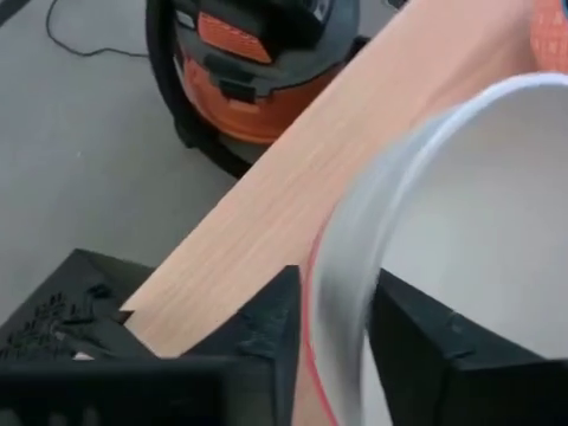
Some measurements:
Question: Give the 3D distance separating the point at (557, 192) and the point at (516, 161). (Unit: millimeters) A rough figure will do.
Answer: 25 mm

Question: The point at (83, 159) farther than the point at (516, 161) by? (Unit: millimeters) A rough figure will do.
Answer: 1083 mm

Question: how far is it the point at (136, 133) to the point at (85, 251)
(Unit: millimeters) A rough figure will do.
Answer: 693 mm

Question: The point at (85, 251) or the point at (136, 133), which one's closer?
Answer: the point at (85, 251)

Question: What depth does the camera see the point at (557, 192) at? (Unit: millimeters) A rough figure will do.
Answer: 153 mm

